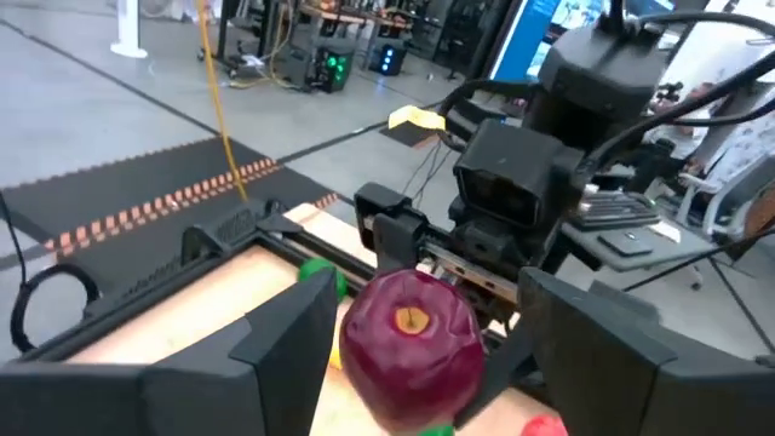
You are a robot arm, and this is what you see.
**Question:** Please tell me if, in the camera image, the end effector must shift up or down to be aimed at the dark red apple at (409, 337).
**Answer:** down

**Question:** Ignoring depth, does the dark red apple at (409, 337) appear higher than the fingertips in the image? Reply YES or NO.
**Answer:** NO

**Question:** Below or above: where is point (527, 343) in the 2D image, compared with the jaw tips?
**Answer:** below

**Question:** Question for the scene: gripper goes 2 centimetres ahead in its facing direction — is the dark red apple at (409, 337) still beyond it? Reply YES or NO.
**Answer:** YES

